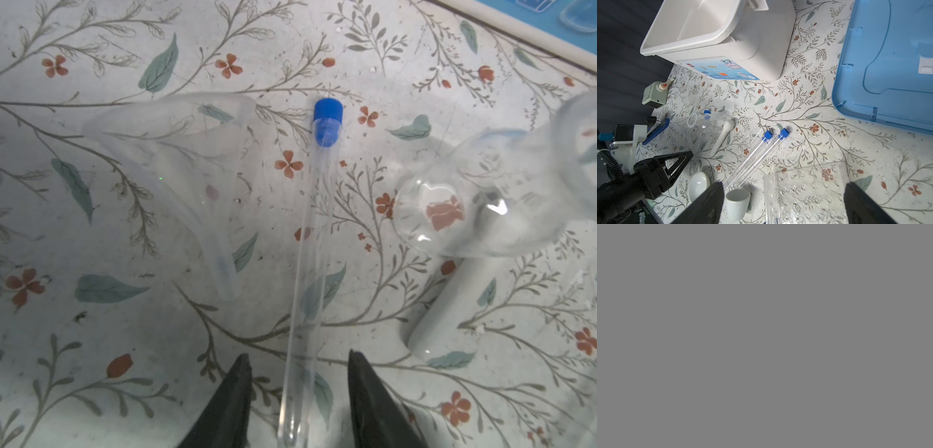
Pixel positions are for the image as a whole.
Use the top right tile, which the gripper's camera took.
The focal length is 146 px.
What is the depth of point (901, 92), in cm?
21.8
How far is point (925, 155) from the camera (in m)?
0.190
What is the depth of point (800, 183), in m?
0.253
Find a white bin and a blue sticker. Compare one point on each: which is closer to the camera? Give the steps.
White bin: at (761, 48), depth ~ 26.1 cm
Blue sticker: at (719, 69), depth ~ 34.4 cm
Comparison: 26.1 < 34.4
Answer: white bin
